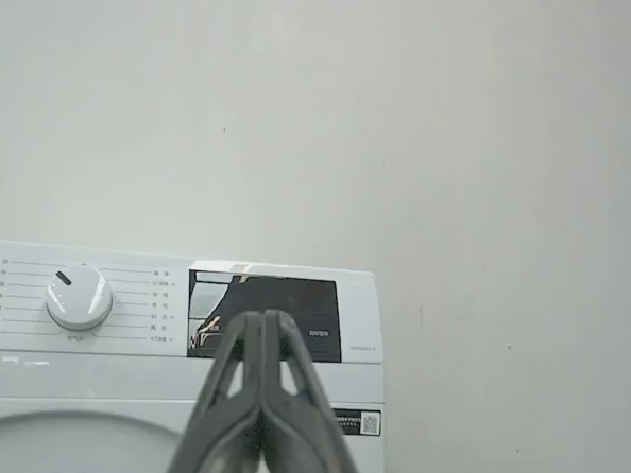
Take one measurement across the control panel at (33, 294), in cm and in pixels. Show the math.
Real size ≈ 9.7 cm
Edge pixels: (29, 351), (38, 244)
Apparent size = √((38 − 29)² + (351 − 244)²) = 107 px
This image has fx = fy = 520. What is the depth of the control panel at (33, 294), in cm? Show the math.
Distance = focal length × real size / apparent size = 520 × 9.7 / 107 = 47.1 cm
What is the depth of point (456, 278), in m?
1.154
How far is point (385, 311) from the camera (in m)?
1.112
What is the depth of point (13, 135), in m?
1.006
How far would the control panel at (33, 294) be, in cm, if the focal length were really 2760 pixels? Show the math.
Distance = focal length × real size / apparent size = 2760 × 9.7 / 107 = 250.2 cm
